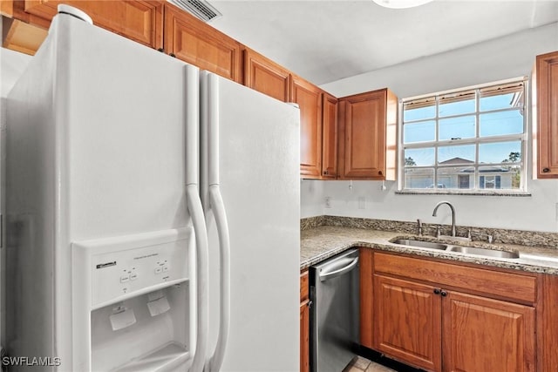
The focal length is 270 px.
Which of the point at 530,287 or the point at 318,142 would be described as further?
the point at 318,142

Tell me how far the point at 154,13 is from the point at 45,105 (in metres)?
0.87

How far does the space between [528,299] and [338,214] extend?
1.71 meters

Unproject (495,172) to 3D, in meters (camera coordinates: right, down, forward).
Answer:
(1.84, -0.12, 2.30)

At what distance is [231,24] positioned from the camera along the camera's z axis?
2.03 meters

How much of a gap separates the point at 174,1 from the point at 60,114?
1.58m

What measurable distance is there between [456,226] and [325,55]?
1.91m

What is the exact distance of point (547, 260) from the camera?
1634mm

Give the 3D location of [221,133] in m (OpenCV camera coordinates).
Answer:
(-0.17, -0.16, 0.81)

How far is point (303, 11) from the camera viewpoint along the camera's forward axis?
188cm

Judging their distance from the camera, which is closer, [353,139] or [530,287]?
[530,287]

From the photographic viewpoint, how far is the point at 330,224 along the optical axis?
10.2 ft

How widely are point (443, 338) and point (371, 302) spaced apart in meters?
0.49

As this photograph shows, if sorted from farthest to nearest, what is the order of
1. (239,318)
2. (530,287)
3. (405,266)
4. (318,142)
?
(318,142) > (405,266) > (530,287) > (239,318)

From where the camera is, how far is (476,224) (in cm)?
230

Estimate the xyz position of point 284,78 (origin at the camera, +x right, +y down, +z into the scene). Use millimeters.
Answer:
(42, -794, 2010)

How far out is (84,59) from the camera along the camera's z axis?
561 millimetres

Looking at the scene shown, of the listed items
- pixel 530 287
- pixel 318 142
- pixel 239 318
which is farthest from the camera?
pixel 318 142

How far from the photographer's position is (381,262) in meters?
2.07

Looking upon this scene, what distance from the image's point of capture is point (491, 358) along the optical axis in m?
1.68

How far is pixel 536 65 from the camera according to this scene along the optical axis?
1776mm

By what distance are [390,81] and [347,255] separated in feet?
6.08

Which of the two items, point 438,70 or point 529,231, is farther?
point 438,70
